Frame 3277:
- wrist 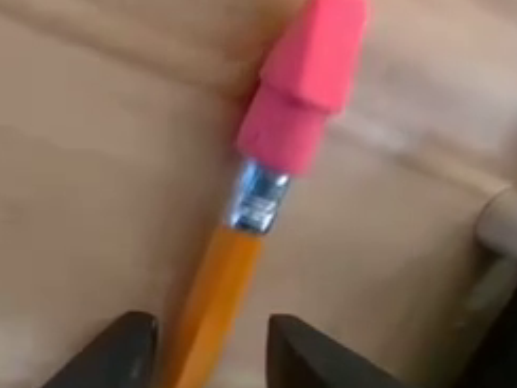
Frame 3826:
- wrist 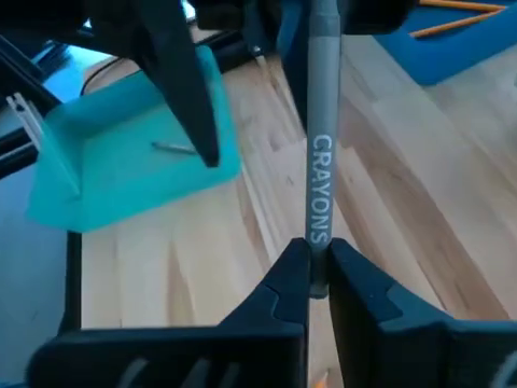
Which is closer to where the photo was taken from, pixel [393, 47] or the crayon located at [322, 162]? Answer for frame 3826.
crayon located at [322, 162]
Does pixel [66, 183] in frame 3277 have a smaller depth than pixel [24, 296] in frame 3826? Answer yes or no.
yes
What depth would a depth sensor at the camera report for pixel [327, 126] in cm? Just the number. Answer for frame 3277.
10.6
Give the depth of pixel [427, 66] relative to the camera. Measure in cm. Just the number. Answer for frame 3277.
11.1
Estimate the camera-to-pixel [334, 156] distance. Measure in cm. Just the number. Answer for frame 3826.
9.6
